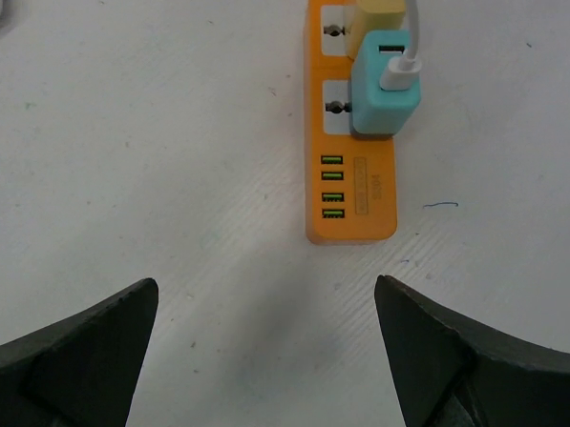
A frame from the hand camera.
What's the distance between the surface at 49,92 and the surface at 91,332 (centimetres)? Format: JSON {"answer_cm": 21.4}
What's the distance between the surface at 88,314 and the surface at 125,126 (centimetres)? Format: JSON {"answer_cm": 17.1}
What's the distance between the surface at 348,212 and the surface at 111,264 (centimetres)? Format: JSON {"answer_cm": 14.8}
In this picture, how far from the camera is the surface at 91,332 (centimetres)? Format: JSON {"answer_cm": 9.6}
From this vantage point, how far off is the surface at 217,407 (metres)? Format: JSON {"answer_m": 0.218}
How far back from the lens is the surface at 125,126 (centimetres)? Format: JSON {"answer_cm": 24.4}
